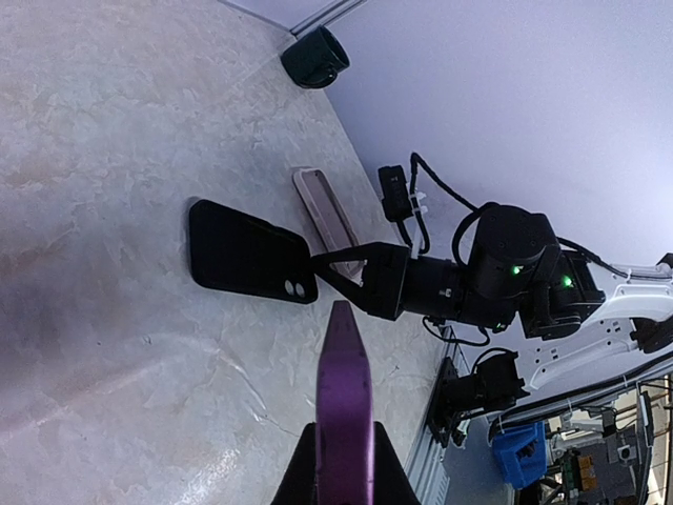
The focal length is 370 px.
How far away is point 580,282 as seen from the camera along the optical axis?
1.009 ft

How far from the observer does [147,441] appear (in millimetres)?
185

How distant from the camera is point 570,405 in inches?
27.36

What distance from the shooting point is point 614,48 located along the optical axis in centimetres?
49.7

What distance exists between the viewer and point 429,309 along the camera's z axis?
335mm

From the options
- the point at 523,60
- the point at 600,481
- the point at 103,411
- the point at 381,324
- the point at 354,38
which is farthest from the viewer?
the point at 600,481

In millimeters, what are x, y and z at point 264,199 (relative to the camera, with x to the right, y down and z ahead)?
(-77, -57, 385)

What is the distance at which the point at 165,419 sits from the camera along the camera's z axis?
203mm

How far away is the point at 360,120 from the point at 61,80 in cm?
61.9

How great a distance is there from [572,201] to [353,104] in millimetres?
490

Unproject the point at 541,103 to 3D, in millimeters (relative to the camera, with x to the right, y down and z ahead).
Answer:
(386, -284, 595)

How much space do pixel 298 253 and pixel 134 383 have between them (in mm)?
228

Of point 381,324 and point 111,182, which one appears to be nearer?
point 111,182

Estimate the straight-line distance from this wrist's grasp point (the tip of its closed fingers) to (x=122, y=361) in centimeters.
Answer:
16.7

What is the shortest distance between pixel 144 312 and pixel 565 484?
4281 millimetres

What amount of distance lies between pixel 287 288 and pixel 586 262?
307mm

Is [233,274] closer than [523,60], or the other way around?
[233,274]

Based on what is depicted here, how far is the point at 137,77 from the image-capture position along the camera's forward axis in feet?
0.919

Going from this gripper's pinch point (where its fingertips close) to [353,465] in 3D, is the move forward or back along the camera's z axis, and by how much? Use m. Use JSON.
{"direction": "back", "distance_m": 0.032}

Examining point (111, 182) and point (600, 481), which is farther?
point (600, 481)

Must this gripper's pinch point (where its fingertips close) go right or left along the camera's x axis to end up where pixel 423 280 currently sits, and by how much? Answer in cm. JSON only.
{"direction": "right", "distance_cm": 7.6}

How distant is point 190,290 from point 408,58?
2.105ft

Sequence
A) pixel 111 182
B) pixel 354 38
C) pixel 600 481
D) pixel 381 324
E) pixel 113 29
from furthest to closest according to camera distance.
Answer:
pixel 600 481 > pixel 354 38 > pixel 381 324 > pixel 113 29 > pixel 111 182

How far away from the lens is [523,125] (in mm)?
622

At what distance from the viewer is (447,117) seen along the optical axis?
67.7cm

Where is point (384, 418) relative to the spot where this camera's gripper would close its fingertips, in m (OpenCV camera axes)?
(0.055, 0.150, 0.326)

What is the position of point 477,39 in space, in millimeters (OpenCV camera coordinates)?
(274, -417, 608)
